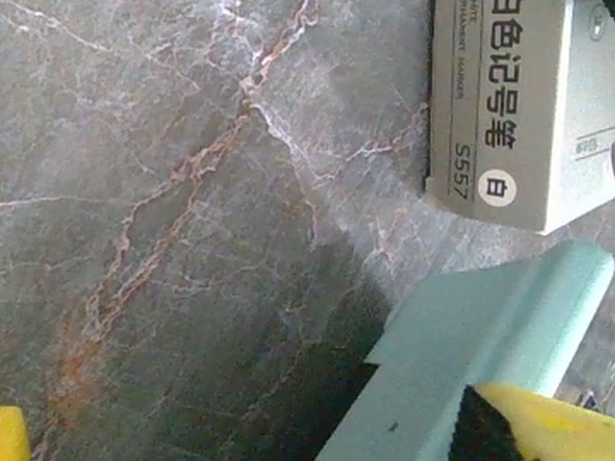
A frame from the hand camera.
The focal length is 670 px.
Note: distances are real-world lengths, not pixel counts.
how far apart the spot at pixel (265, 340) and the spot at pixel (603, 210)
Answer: 7.1 in.
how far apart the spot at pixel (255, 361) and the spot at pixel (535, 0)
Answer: 3.9 in.
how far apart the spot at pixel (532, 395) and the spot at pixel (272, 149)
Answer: 2.8 in.
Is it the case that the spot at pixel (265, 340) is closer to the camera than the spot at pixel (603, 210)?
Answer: Yep.
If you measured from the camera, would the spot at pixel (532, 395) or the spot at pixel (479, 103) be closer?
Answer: The spot at pixel (532, 395).
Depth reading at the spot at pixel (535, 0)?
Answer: 5.8 in.
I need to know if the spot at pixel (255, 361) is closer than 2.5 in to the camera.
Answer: Nope.
